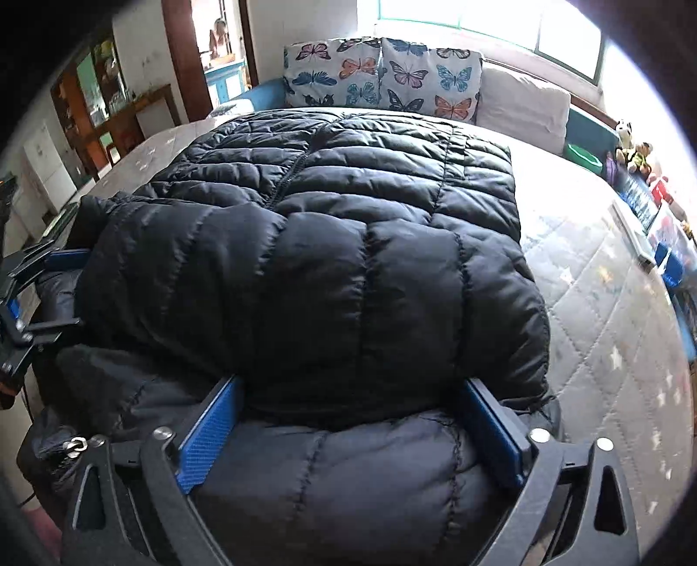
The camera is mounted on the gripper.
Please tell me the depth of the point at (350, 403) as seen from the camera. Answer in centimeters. 10.8 centimeters.
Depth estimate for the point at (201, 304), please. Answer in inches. 4.4 inches.
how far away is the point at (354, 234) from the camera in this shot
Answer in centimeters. 11.7 centimeters.
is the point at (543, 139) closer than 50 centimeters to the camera No.
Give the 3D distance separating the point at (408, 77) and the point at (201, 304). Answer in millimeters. 1815 millimeters.
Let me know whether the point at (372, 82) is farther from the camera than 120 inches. No.
